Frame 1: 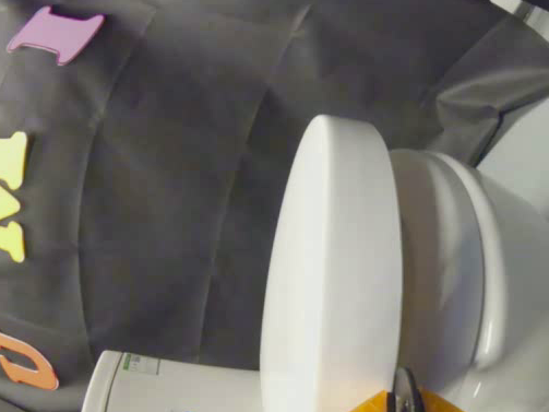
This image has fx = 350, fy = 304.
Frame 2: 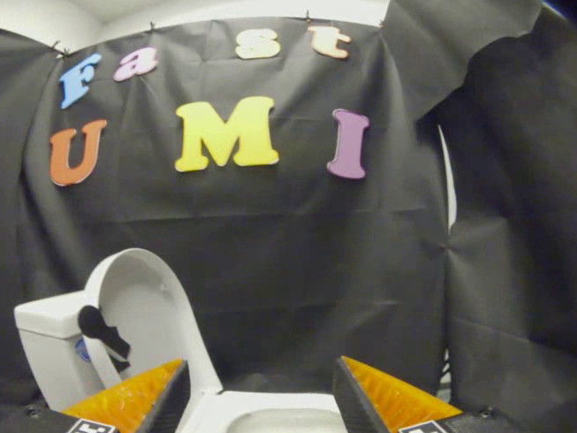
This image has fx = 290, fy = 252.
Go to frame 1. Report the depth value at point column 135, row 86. Around 82.0 centimetres.
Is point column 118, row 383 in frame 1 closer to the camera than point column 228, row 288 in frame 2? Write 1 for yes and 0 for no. 1
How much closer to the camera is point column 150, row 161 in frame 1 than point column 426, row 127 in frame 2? 14.5 centimetres.
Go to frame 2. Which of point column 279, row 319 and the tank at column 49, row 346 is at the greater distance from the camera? Point column 279, row 319.
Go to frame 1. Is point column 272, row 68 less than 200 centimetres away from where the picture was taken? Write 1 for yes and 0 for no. 1
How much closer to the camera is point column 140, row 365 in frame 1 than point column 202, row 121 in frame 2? 54.4 centimetres.
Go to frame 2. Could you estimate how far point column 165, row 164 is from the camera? Around 108.2 centimetres.
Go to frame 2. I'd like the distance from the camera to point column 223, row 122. Around 108.0 centimetres.
